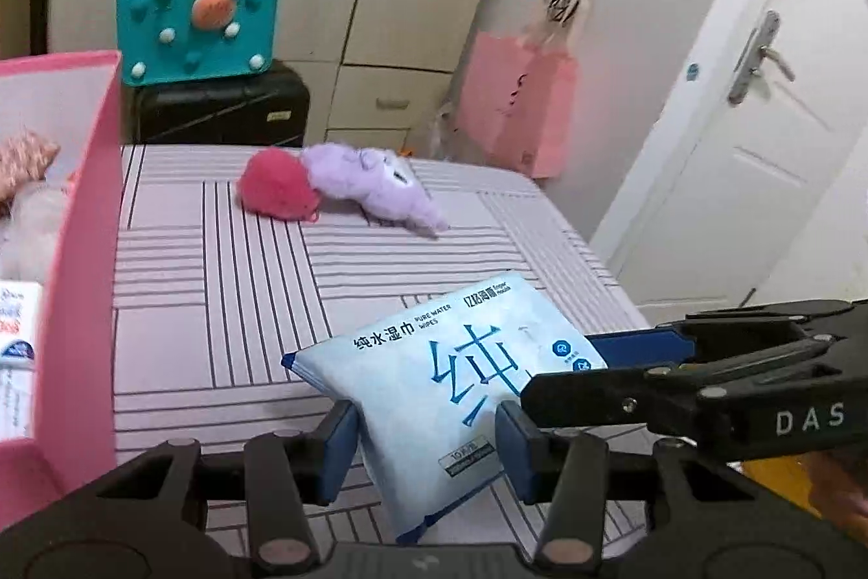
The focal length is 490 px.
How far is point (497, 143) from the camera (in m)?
1.032
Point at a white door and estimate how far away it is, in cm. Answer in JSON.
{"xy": [742, 126], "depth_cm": 82.0}
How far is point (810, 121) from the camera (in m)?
0.877
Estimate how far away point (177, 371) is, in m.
0.227
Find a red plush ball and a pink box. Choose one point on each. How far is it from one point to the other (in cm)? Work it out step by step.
Red plush ball: pixel (278, 184), depth ≈ 32.0 cm
Pink box: pixel (87, 288), depth ≈ 16.7 cm
Difference in the image plane ≈ 8.5 cm
Depth difference = 32.0 - 16.7 = 15.3 cm
Total distance = sqrt(difference in the image plane^2 + depth difference^2) = sqrt(8.5^2 + 15.3^2) = 17.5 cm
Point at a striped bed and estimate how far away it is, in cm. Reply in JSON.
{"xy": [223, 301], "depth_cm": 27.1}
